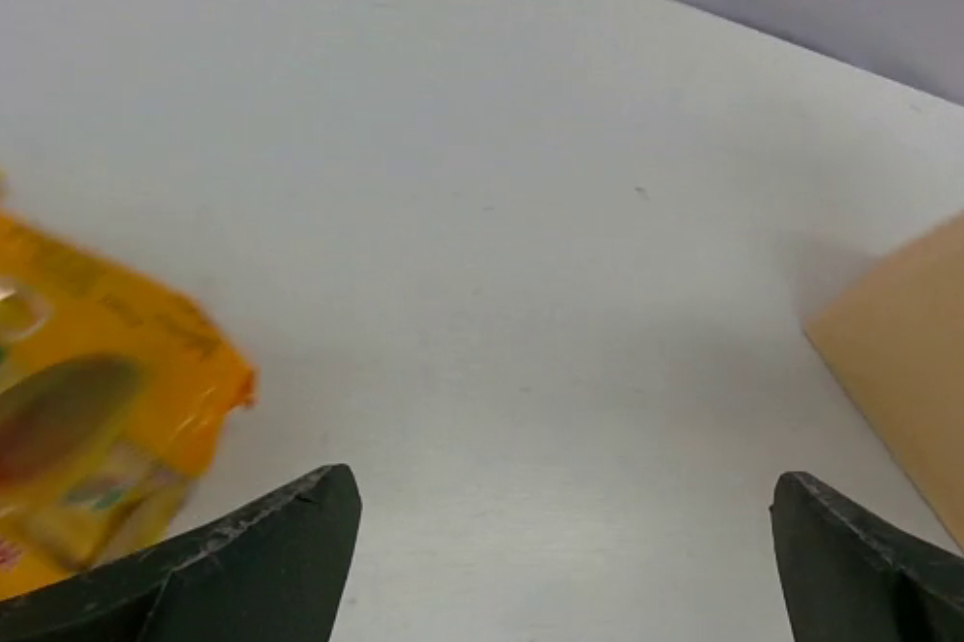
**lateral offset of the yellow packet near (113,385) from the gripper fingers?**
Should be 17.1 centimeters left.

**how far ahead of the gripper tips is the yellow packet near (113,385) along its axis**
Approx. 9.9 centimeters.

